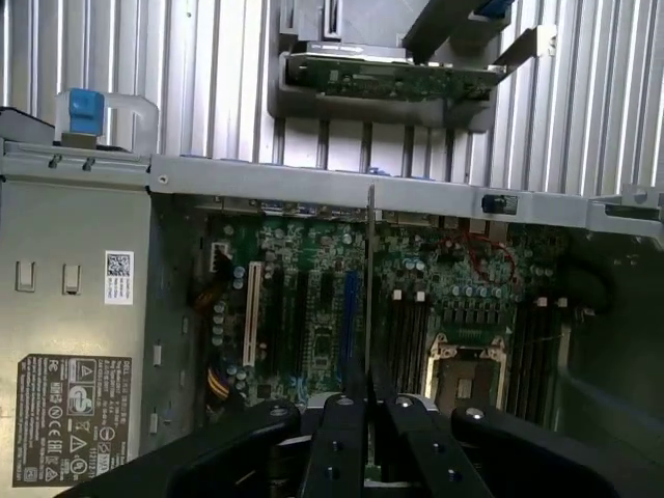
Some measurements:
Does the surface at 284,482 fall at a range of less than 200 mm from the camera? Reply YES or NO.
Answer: YES
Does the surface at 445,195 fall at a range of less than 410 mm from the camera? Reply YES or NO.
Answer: YES
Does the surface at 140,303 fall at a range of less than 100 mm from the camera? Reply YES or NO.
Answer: NO
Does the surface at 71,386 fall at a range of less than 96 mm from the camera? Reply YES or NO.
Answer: NO
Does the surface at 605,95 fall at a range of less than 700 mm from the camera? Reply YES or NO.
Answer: YES
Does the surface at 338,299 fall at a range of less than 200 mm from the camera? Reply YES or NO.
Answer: NO
